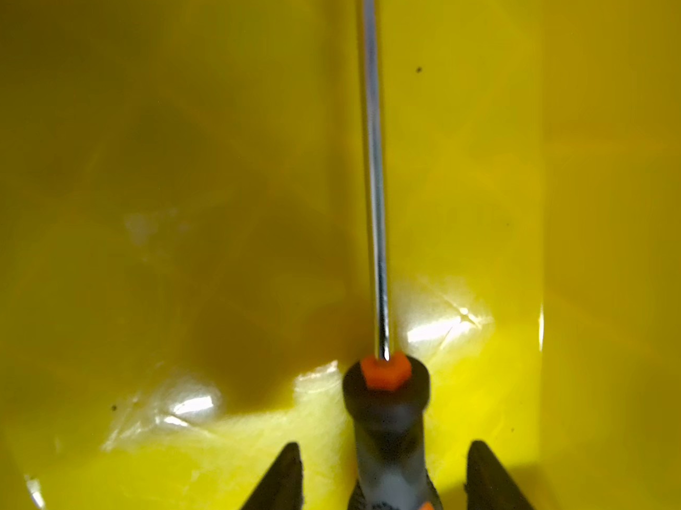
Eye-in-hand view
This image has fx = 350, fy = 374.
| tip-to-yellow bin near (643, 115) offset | 56 millimetres to the right, 80 millimetres up, 18 millimetres forward. |
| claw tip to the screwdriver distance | 9 millimetres. |
